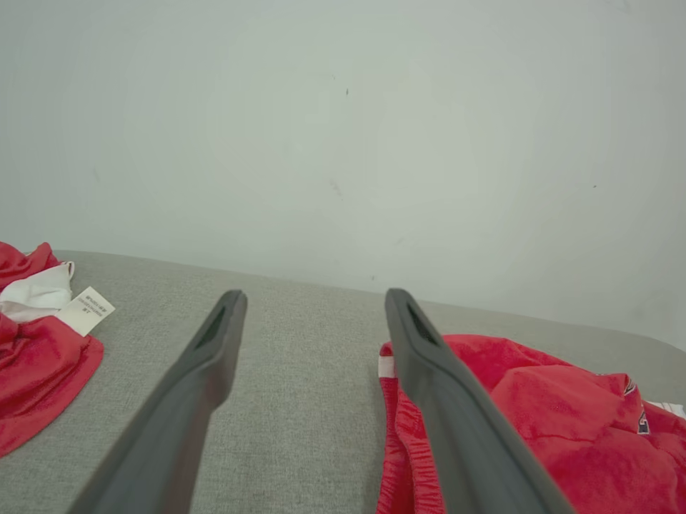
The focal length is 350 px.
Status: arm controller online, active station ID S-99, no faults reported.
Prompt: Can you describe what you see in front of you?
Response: Two crumpled pieces of red fabric, one on the left with a white tag and one on the right, lie on a grey surface in front of a pale wall, with two grey gripper fingers in the foreground.

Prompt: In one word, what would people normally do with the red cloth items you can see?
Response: Wear

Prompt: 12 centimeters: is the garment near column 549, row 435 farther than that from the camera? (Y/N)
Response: Y

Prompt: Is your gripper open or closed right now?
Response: My gripper is open.

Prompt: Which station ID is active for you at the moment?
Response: Station S-99

